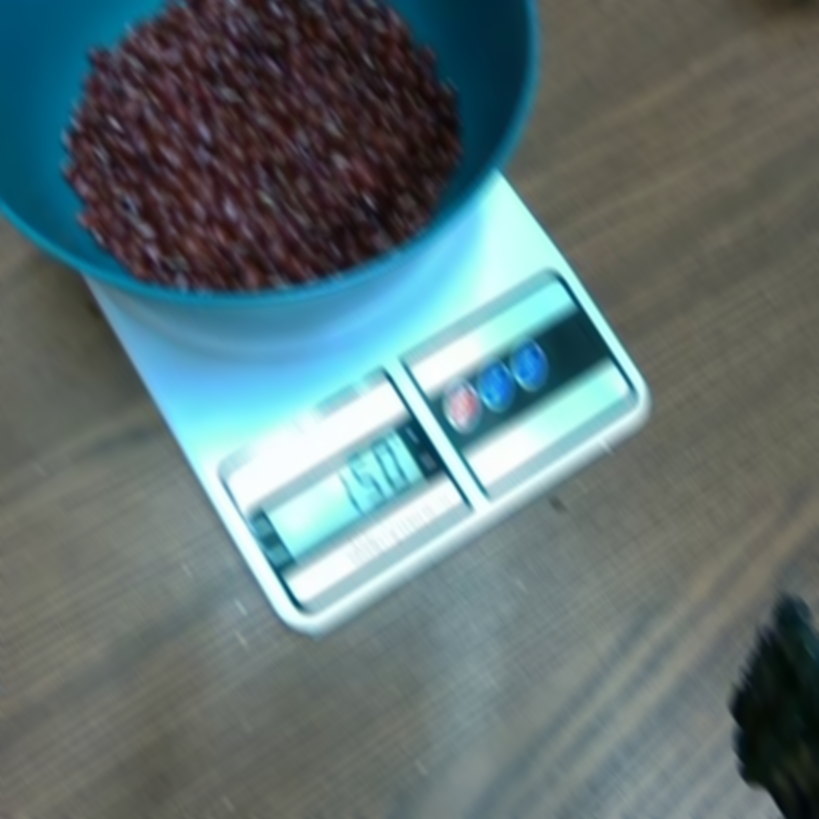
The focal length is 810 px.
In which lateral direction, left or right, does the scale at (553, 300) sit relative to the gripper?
right
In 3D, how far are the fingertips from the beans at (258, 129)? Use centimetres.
21.4
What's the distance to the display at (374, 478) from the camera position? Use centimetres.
27.5
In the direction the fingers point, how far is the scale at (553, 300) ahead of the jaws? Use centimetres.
20.4
